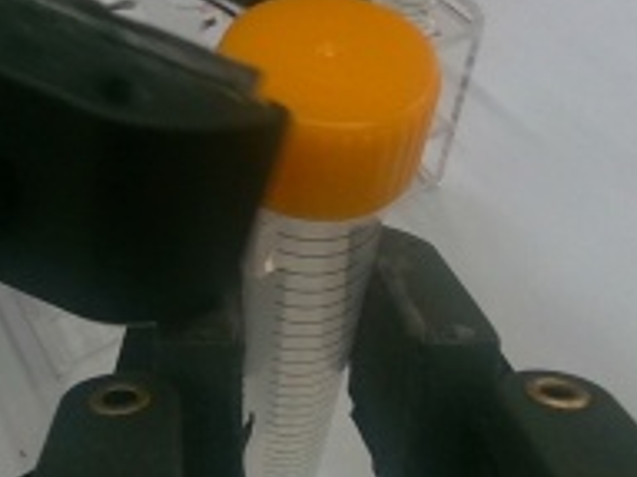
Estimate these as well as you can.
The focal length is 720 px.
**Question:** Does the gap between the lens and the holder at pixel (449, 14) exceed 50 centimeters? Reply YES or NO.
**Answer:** NO.

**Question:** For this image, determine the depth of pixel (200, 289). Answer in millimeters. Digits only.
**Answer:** 80

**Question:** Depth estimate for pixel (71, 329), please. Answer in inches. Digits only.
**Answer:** 8.9

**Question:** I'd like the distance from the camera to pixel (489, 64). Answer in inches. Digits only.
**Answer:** 12.6

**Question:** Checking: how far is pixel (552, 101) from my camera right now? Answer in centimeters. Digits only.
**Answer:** 30.8

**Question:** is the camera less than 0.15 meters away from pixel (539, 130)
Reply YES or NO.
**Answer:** NO.

